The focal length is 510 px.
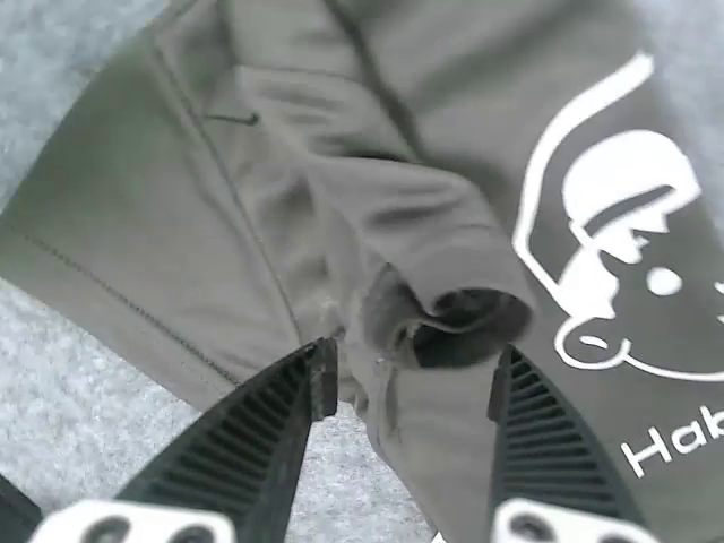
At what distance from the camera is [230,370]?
0.695 feet

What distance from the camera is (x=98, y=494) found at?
239 mm

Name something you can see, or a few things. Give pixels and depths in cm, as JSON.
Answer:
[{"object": "white cartoon-head graphic", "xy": [611, 250], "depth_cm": 18.7}]

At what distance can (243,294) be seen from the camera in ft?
0.650

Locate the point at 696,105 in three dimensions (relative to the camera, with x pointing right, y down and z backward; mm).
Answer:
(110, -56, -173)

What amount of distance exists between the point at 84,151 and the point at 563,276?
0.579ft

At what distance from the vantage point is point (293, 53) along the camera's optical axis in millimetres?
160

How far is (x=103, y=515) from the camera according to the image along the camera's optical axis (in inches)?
2.77

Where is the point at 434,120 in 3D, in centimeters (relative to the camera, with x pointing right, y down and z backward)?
(2.1, -5.0, -16.9)

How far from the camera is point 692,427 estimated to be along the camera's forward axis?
0.735ft

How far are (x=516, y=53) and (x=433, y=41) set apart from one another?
2.6 cm

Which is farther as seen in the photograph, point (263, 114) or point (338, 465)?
point (338, 465)

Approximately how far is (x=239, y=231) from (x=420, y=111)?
0.078 m

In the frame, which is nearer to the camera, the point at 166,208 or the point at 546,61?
the point at 546,61

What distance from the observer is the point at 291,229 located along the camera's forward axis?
0.617 ft

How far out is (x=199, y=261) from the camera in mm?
193

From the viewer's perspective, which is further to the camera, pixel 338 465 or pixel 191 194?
pixel 338 465
